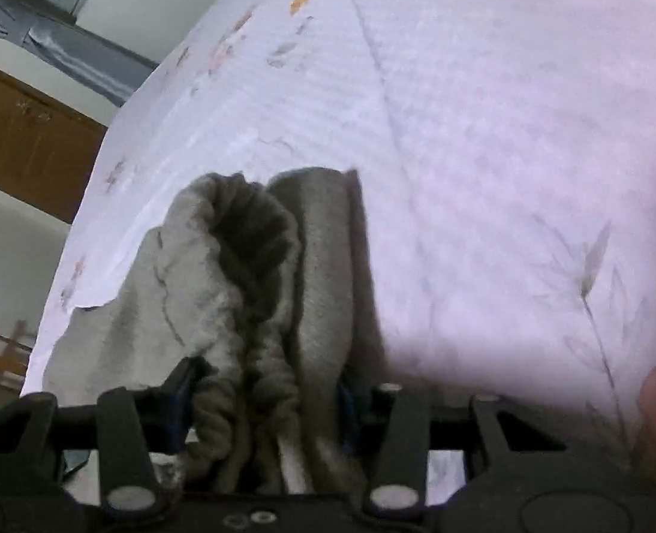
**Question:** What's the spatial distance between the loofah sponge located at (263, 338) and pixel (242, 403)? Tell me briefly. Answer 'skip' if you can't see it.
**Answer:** skip

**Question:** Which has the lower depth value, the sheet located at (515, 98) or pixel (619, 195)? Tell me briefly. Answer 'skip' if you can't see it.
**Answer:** Pixel (619, 195).

